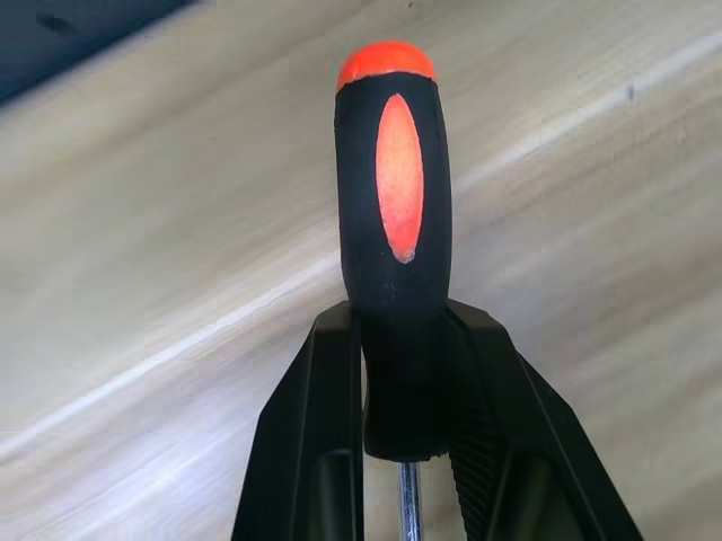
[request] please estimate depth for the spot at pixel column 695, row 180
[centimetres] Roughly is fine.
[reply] 12 cm
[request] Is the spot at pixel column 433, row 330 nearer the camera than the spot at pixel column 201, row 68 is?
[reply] yes
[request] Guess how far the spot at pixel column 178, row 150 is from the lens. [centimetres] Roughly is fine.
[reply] 14 cm
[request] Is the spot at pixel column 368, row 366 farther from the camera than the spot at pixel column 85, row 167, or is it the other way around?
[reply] the spot at pixel column 85, row 167
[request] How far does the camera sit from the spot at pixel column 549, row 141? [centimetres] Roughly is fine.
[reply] 13 cm
